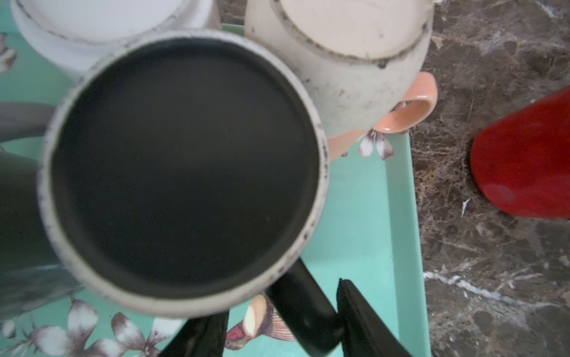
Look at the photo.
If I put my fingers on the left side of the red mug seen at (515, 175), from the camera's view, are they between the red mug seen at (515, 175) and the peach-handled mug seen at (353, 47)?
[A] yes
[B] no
A
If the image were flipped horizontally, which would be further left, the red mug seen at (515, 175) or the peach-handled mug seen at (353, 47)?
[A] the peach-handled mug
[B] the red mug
B
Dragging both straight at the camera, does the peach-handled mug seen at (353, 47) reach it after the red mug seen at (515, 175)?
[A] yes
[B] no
B
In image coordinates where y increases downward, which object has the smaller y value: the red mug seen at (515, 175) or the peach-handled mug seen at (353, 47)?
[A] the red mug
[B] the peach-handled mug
B
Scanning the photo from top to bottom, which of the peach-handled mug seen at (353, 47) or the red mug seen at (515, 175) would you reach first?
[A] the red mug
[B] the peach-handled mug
B
